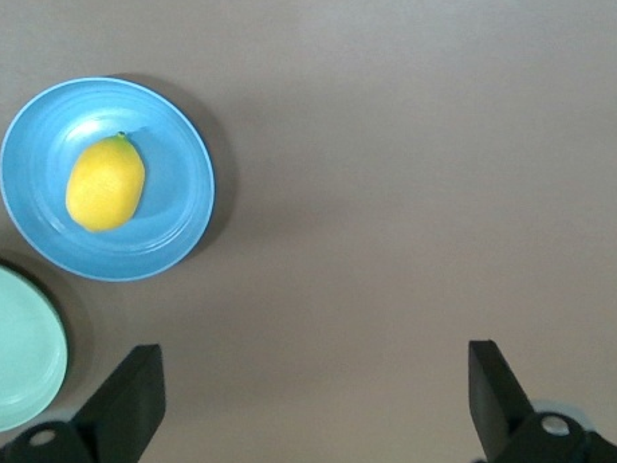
Q1. For a 450 millimeters opening, is the blue plate @ x=78, y=112 narrow enough? Answer yes or no.
A1. Yes

Q2. Give me the longest visible dimension of the lemon. (Unit: millimeters) Leave out the unit.
A2. 93

Q3. The lemon is how far from the camera in millimeters? Leave out the unit.
A3. 464

Q4. how far apart the blue plate @ x=78, y=112 and the lemon @ x=109, y=175
(Unit: millimeters) Leave out the unit.
A4. 78

Q5. Tell me the distance from the viewpoint to the blue plate @ x=78, y=112. (Unit: millimeters) Leave out the unit.
A5. 491

